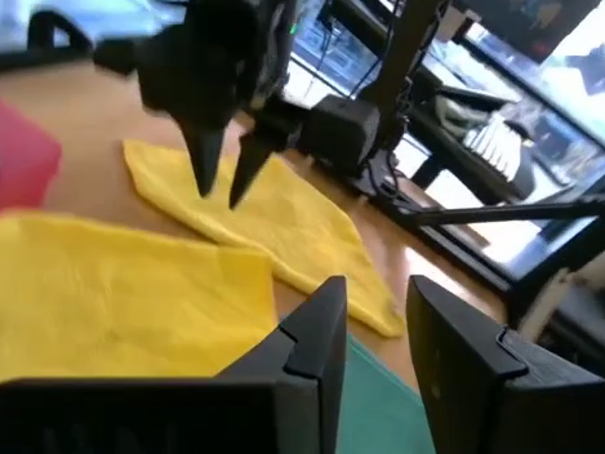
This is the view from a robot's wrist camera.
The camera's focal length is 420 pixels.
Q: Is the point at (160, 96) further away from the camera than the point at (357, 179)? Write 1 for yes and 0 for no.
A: 0
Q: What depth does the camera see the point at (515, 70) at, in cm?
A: 290.5 cm.
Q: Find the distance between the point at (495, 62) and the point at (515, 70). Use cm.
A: 15.0 cm.
